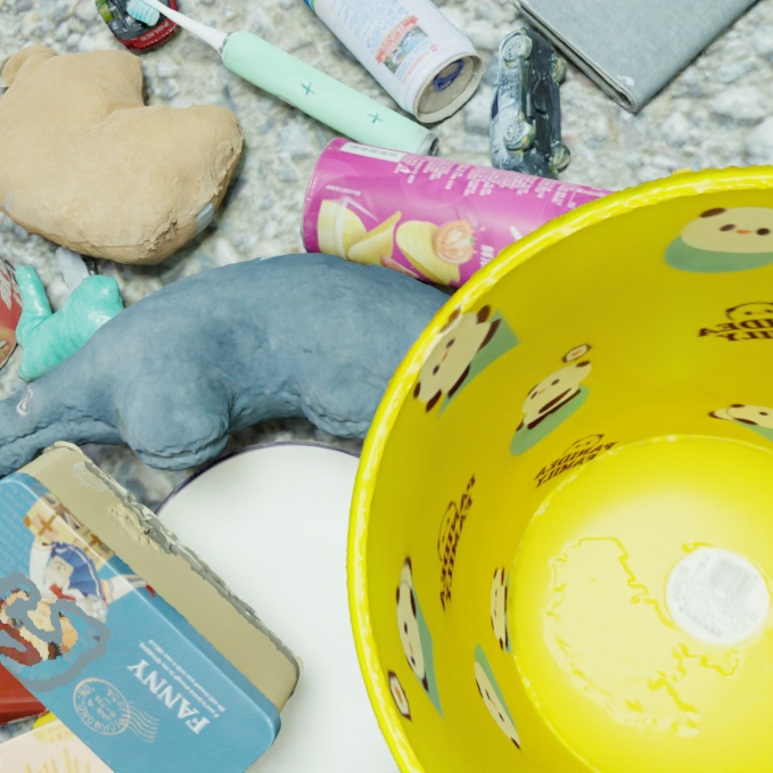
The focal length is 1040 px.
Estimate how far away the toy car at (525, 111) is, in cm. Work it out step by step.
Opposite edges: (525, 27), (530, 174)
Real span ≈ 8.3 cm
Span in pixels = √((530 - 525)² + (174 - 27)²) = 147 px
Distance = focal length × real span / span in pixels = 1040 × 8.3 / 147 = 58.7 cm
